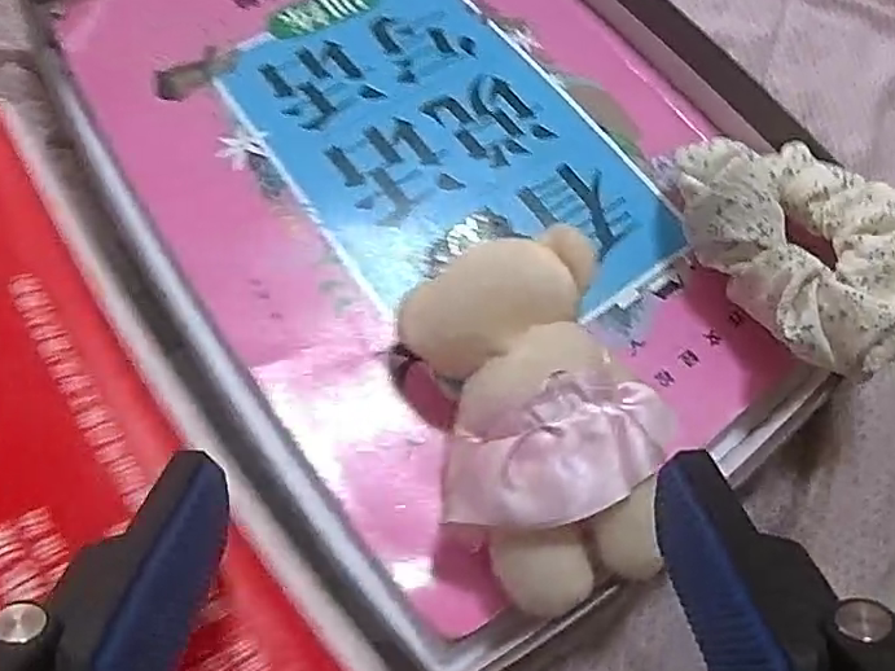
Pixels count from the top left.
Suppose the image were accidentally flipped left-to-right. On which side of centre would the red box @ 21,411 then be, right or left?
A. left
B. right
B
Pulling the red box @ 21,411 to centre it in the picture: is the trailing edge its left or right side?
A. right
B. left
B
